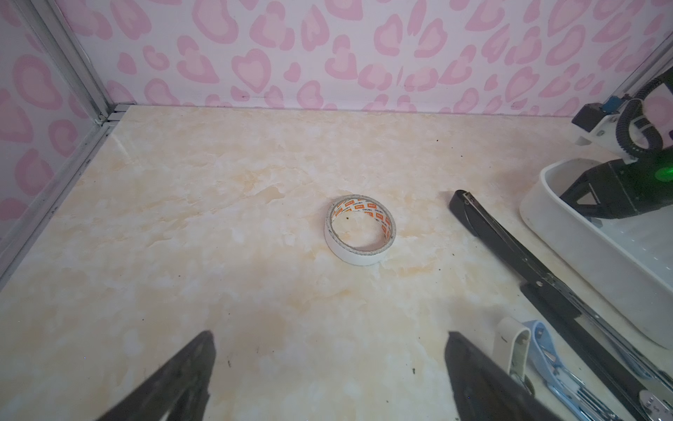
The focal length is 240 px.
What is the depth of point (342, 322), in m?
0.252
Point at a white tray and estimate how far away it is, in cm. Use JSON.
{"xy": [606, 258], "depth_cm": 27.9}
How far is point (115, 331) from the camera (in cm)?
22.7
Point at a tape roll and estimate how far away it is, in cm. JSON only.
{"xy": [356, 202], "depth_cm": 33.4}
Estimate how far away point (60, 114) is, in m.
0.397
